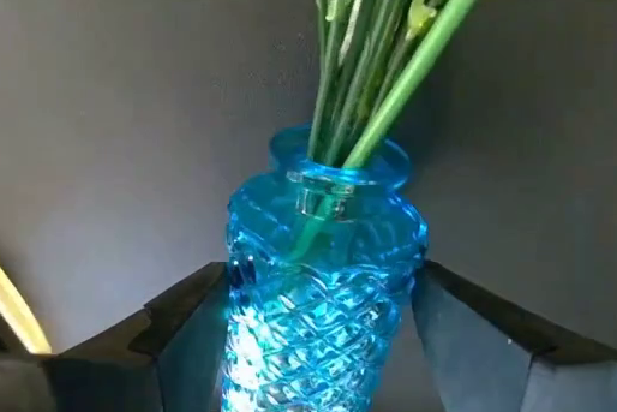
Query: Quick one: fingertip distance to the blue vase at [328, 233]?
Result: 1.2 in.
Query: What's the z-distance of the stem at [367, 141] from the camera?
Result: 3.1 in.
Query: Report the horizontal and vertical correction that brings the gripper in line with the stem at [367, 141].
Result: Right 0.2 in, then up 1.7 in.
